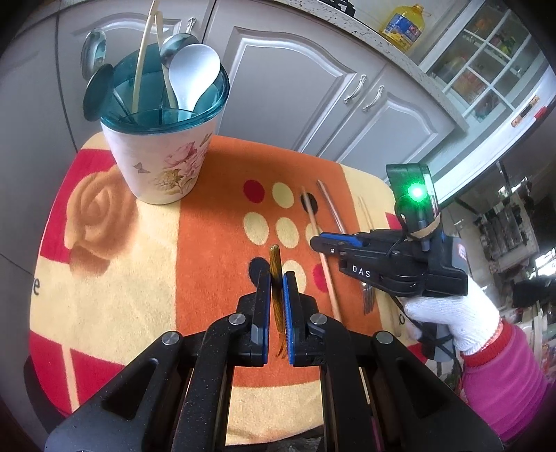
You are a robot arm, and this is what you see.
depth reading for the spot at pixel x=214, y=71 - 15.7 cm.
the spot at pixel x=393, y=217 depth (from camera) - 37.6 cm.
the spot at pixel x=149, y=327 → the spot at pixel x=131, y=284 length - 4.5 cm.
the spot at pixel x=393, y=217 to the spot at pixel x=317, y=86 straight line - 38.4 cm.
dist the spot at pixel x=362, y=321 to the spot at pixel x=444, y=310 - 13.5 cm.
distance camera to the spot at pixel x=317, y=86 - 46.8 cm.
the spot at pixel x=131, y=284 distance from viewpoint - 16.8 cm.
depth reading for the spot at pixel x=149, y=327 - 15.7 cm.
